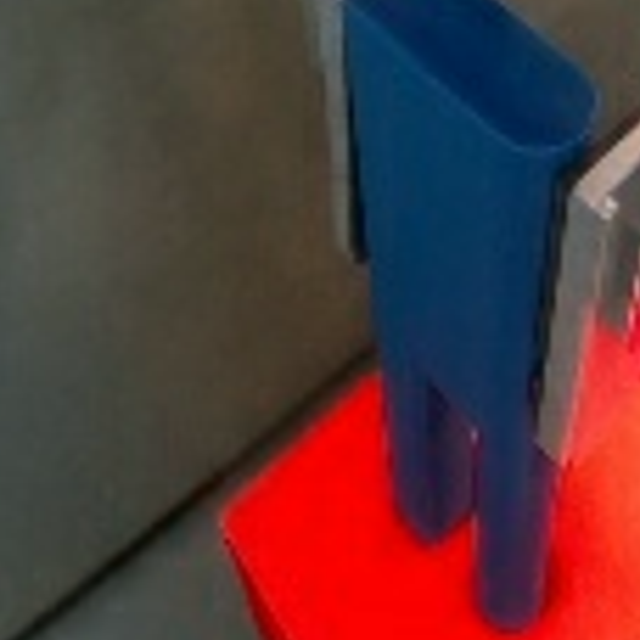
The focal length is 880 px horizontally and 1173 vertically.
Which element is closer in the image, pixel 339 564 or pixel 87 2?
pixel 339 564

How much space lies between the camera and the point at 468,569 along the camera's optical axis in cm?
19.2

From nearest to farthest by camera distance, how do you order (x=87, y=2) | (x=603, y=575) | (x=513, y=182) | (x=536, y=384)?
1. (x=513, y=182)
2. (x=536, y=384)
3. (x=603, y=575)
4. (x=87, y=2)

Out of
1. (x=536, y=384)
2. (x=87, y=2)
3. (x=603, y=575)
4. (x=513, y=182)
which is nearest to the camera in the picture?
(x=513, y=182)

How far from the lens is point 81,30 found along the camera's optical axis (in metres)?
0.25

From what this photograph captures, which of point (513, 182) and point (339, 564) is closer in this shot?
point (513, 182)

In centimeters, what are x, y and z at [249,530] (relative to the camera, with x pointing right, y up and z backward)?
(-1.6, -3.7, -20.7)

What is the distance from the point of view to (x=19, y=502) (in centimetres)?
25.1

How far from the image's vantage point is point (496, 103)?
0.376 feet

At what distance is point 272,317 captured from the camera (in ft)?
0.90

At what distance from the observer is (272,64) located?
0.887 feet

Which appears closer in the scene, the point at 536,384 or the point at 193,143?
the point at 536,384

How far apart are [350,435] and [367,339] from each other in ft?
0.23

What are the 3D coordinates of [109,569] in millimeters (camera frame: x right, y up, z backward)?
(-62, -56, -264)

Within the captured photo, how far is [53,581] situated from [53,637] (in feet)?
0.04

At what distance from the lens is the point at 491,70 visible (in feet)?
0.39

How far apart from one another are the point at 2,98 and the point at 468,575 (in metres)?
0.15

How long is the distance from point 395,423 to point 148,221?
0.11 meters

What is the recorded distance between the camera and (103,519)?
258 millimetres

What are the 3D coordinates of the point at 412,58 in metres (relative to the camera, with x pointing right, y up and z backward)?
(0.013, 0.026, -0.122)

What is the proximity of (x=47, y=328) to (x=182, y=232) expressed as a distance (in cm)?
4.2

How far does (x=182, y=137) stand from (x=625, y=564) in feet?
0.50

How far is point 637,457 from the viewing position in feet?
0.66
